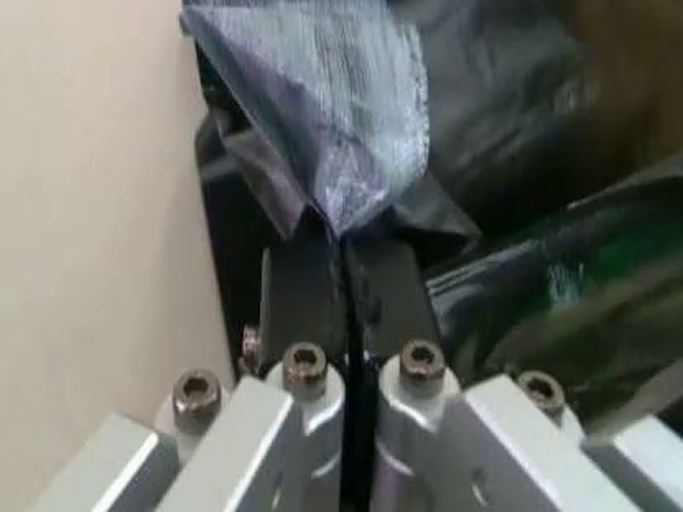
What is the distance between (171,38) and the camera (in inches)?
13.44

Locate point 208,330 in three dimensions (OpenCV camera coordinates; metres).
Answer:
(-0.101, 0.042, 0.396)

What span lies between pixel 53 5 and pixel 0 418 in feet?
0.687

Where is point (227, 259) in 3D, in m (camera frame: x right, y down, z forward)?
(-0.079, 0.001, 0.365)

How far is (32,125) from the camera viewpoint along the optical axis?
314mm

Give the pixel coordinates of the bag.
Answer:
(326, 99)

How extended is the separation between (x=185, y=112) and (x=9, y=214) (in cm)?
12.4

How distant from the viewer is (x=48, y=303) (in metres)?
0.341

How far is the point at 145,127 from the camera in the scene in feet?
1.135

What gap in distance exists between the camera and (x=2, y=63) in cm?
30.0

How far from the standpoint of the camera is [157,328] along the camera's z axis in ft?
1.240

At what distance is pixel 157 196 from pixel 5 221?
3.80 inches

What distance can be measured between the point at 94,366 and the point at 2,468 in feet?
0.265

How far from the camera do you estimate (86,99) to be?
1.068 feet

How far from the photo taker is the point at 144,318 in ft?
1.221
